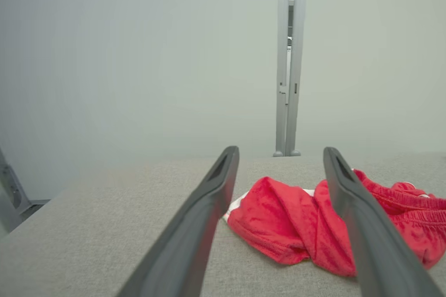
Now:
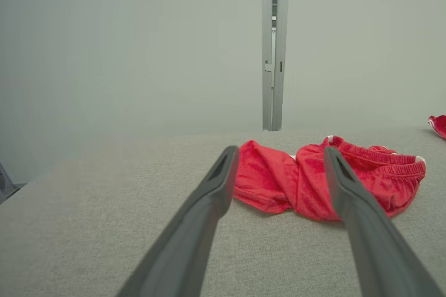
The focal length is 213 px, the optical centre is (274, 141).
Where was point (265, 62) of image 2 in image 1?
[279, 83]
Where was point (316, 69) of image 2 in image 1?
[331, 90]
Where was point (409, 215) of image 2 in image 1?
[443, 269]
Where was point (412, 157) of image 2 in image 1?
[445, 201]
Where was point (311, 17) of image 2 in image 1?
[326, 38]
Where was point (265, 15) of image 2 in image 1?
[281, 35]
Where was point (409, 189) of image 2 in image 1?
[443, 239]
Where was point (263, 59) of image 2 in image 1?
[277, 81]
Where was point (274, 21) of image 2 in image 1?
[289, 40]
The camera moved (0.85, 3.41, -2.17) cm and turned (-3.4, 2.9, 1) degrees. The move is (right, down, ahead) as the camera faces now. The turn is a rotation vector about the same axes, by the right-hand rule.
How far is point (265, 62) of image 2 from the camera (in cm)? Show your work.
Match in image 1: (279, 83)
Lens distortion: small
Without the rotation = (279, 83) rotated by (3.4, -2.9, -1) degrees = (267, 69)
Parallax in y = 69 − 62 = 7 px, too small to triangulate
Depth by eye ≈ 75.2 cm
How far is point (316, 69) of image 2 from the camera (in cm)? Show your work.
Match in image 1: (331, 90)
Lens distortion: small
Without the rotation = (331, 90) rotated by (3.4, -2.9, -1) degrees = (319, 76)
Parallax in y = 76 − 69 = 7 px, too small to triangulate
Depth by eye ≈ 79.5 cm
